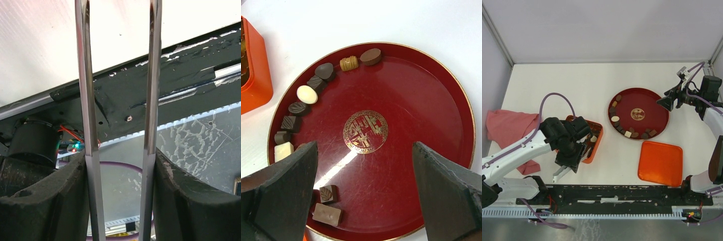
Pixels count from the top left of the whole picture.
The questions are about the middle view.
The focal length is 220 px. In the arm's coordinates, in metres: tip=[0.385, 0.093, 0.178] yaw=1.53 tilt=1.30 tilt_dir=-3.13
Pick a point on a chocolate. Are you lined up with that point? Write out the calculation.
Chocolate: at (306, 94)
Going straight down, the gripper lands at: (387, 179)
Error right in the picture ~ -0.127 m
Error up in the picture ~ 0.139 m
Picture right, in the arm's axes = (cos(yaw), sin(yaw)) = (cos(1.53), sin(1.53)) = (0.041, 0.999)
Picture up, in the arm's axes = (-sin(yaw), cos(yaw)) = (-0.999, 0.041)
Move = error right * picture right + error up * picture up = -0.127 * (0.041, 0.999) + 0.139 * (-0.999, 0.041) = (-0.144, -0.121) m
Goal = tip + move = (0.385, 0.093) + (-0.144, -0.121) = (0.241, -0.028) m
Distance to move = sqrt((-0.144)**2 + (-0.121)**2) = 0.188 m
Lined up (within 0.02 m)? 0.188 >= 0.02, so no
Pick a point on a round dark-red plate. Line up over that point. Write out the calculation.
Round dark-red plate: at (426, 100)
Going straight down, the gripper lands at: (387, 179)
Error right in the picture ~ 0.064 m
Error up in the picture ~ 0.115 m
Picture right, in the arm's axes = (cos(yaw), sin(yaw)) = (cos(1.53), sin(1.53)) = (0.041, 0.999)
Picture up, in the arm's axes = (-sin(yaw), cos(yaw)) = (-0.999, 0.041)
Move = error right * picture right + error up * picture up = 0.064 * (0.041, 0.999) + 0.115 * (-0.999, 0.041) = (-0.112, 0.069) m
Goal = tip + move = (0.385, 0.093) + (-0.112, 0.069) = (0.273, 0.162) m
Distance to move = sqrt((-0.112)**2 + 0.069**2) = 0.132 m
Already lined up (within 0.02 m)? 0.132 >= 0.02, so no
